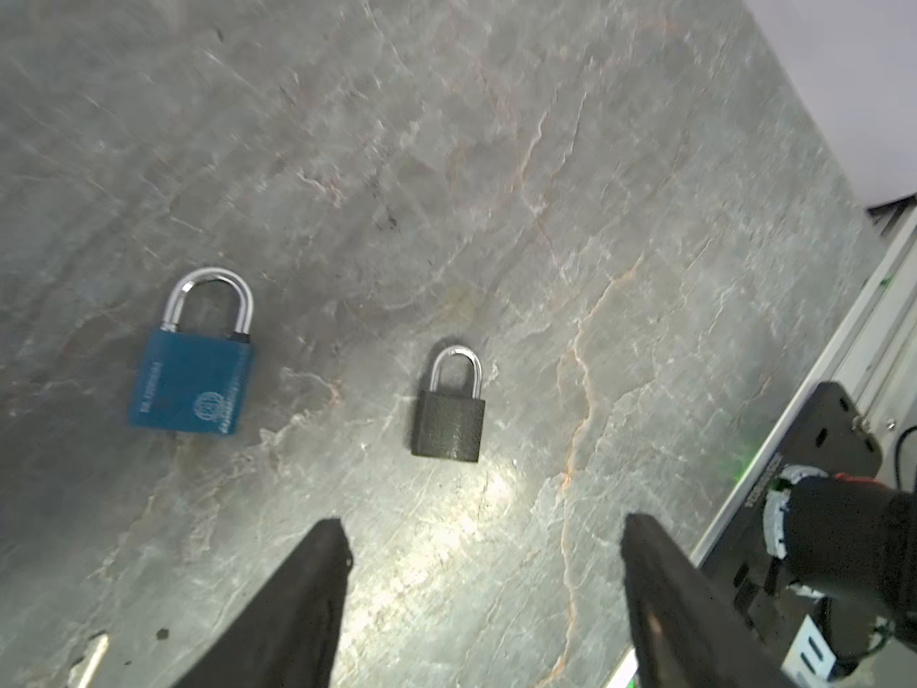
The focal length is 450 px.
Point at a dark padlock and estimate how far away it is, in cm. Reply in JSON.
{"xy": [449, 416], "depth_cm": 21.3}
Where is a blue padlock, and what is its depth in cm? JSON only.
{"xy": [194, 371], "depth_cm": 17.7}
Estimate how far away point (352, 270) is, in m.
0.220
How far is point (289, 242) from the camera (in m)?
0.211
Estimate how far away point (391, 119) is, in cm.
24.0
